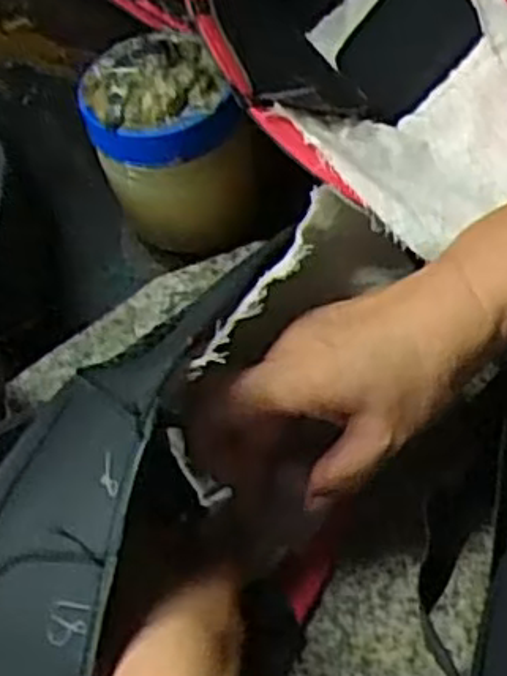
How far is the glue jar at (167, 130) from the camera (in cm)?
49.1
